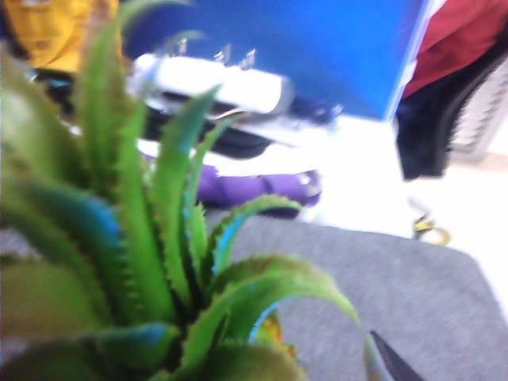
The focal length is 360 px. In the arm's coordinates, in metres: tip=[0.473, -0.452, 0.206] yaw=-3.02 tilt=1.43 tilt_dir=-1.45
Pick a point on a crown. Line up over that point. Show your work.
Crown: at (159, 263)
Going straight down, the gripper lands at: (225, 335)
Offset right in the picture ≈ -0.015 m
Offset up in the picture ≈ 0.002 m
Picture right, in the arm's axes = (cos(yaw), sin(yaw)) = (cos(-3.02), sin(-3.02)) = (-0.993, -0.121)
Picture up, in the arm's axes = (-sin(yaw), cos(yaw)) = (0.121, -0.993)
Move = offset right × picture right + offset up × picture up = -0.015 × (-0.993, -0.121) + 0.002 × (0.121, -0.993) = (0.015, 0.000) m
Target = tip + move = (0.473, -0.452) + (0.015, 0.000) = (0.488, -0.452) m
Distance to move = √(0.015² + 0.000²) = 0.015 m
Lined up already (within 0.02 m)? 0.015 < 0.02, so yes
